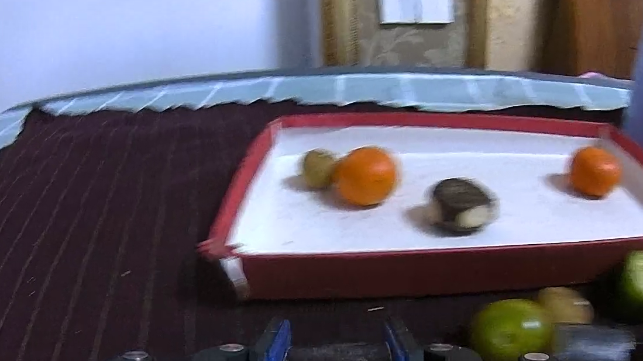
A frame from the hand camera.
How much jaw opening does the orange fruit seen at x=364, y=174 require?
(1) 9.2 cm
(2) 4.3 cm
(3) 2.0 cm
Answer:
2
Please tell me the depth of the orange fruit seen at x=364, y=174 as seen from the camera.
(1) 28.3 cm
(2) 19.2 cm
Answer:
1
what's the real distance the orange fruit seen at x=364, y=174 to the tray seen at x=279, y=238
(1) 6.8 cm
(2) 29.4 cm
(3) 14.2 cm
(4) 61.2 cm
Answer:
1
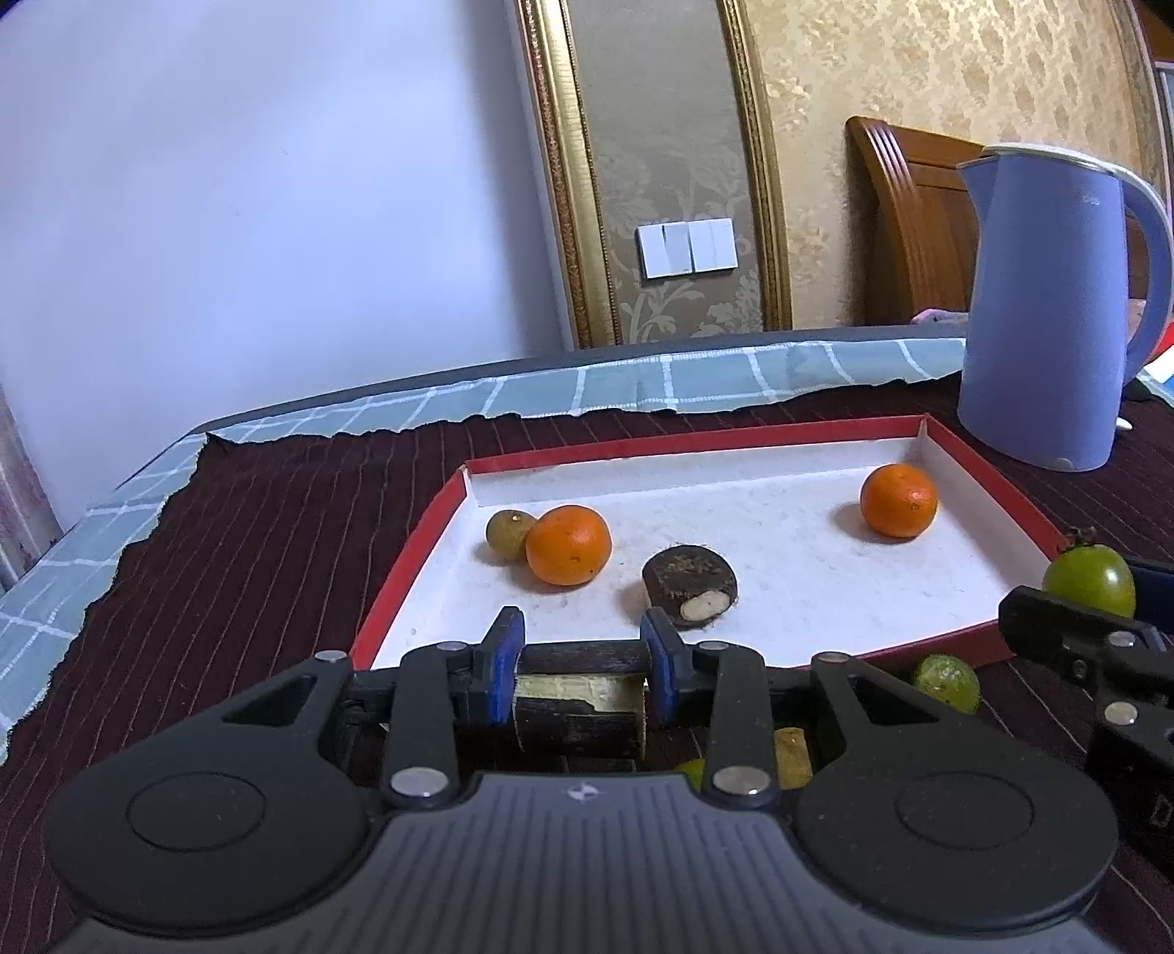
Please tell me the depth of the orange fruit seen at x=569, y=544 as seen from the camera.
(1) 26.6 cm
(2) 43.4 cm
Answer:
1
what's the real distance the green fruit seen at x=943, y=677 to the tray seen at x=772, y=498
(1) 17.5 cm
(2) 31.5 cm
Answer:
1
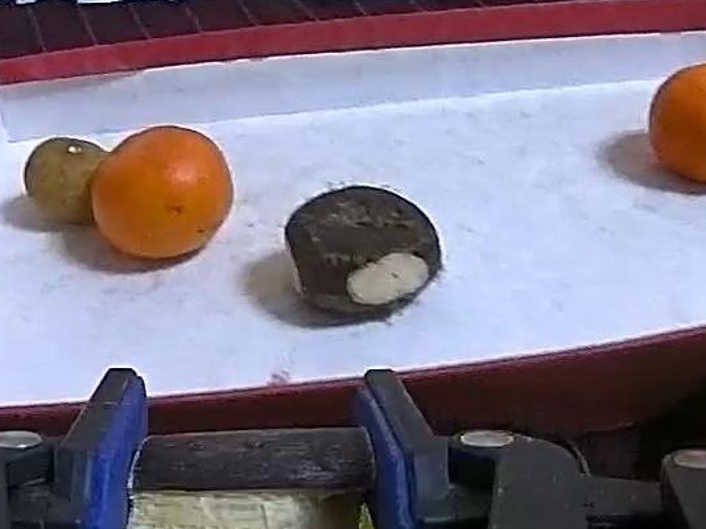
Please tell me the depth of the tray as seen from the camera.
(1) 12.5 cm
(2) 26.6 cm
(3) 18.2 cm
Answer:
2
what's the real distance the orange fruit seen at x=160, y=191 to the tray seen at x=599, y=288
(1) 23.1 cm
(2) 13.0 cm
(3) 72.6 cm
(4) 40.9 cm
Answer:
2
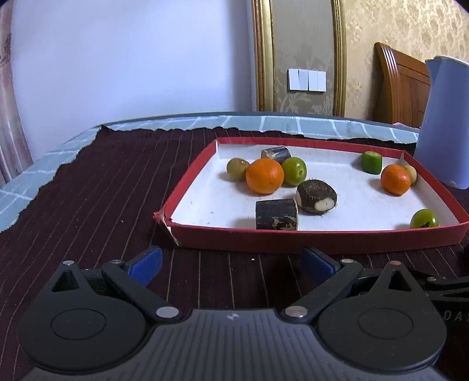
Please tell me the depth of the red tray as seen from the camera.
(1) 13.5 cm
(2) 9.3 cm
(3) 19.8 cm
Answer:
3
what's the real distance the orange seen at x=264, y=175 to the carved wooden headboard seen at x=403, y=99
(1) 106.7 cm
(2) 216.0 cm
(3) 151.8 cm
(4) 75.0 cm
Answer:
1
